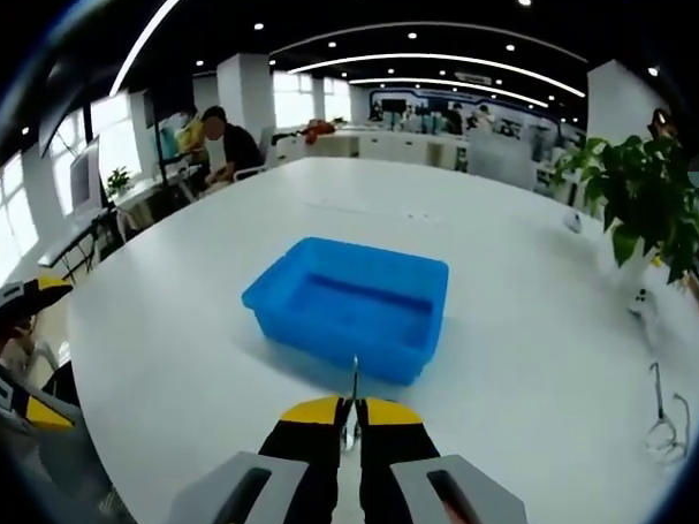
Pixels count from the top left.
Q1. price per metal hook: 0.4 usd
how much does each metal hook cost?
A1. 0.4 usd

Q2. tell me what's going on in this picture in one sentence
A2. a gripper with yellow-tipped fingers is held over a big white table with an empty blue plastic bin on it, in an office with people and plants around.

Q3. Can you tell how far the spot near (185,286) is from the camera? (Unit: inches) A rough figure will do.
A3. approximately 12 inches

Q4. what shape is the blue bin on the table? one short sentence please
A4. it's rectangular, with an open top.

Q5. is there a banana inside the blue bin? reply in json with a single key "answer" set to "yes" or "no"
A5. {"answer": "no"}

